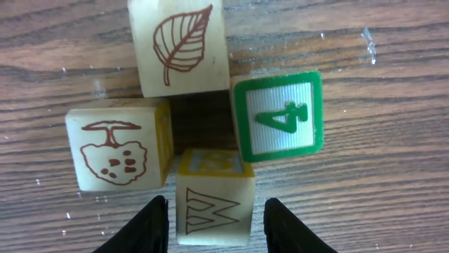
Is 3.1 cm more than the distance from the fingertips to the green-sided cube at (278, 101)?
no
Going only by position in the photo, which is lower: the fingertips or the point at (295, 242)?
the point at (295, 242)
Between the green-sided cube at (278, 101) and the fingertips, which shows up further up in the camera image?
the green-sided cube at (278, 101)
